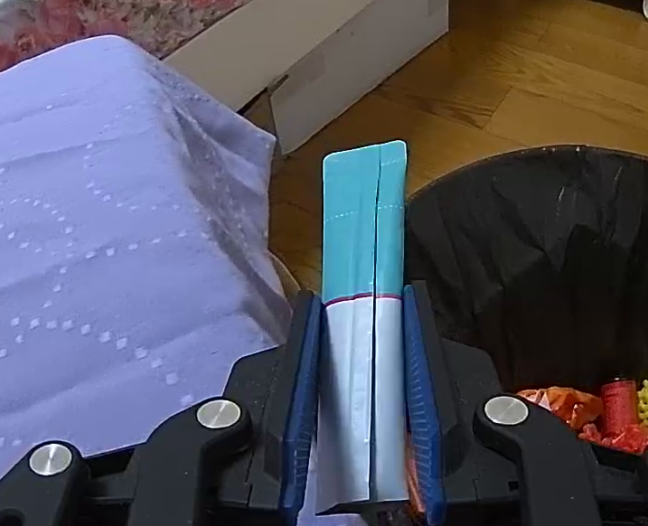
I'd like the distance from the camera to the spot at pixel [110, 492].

6.9 cm

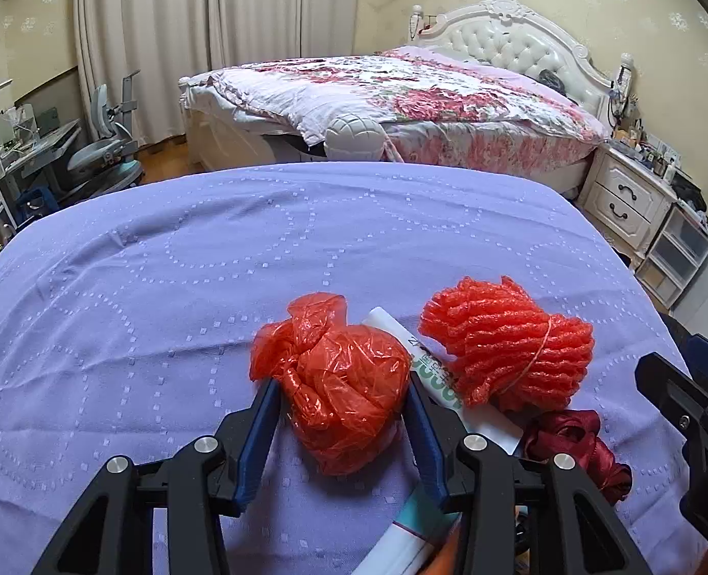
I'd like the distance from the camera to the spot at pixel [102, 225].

22.5 cm

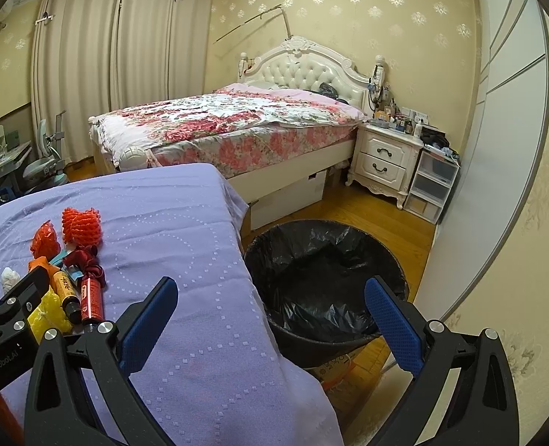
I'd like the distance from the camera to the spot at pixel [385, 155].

154.1 cm

